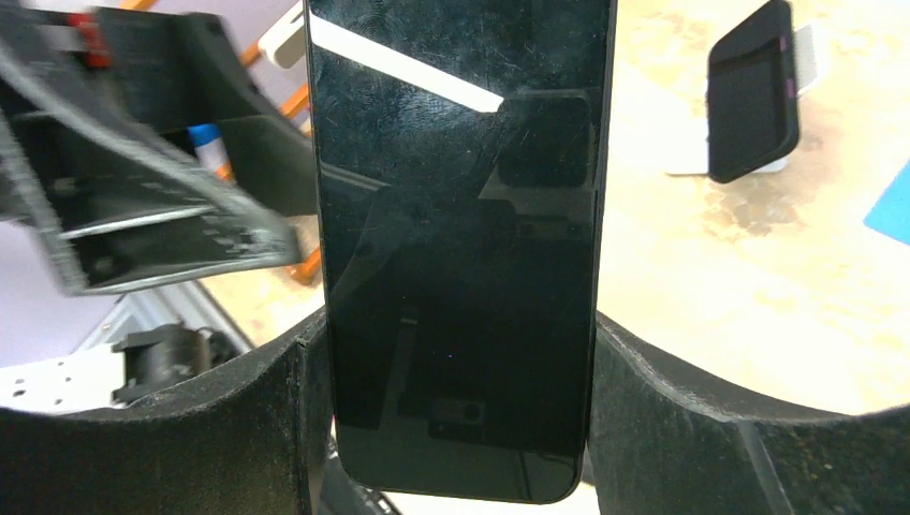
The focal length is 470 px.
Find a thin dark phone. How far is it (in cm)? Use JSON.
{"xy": [463, 163], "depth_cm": 11.0}
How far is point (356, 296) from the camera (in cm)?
12.1
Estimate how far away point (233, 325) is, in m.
0.588
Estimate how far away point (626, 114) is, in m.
0.524
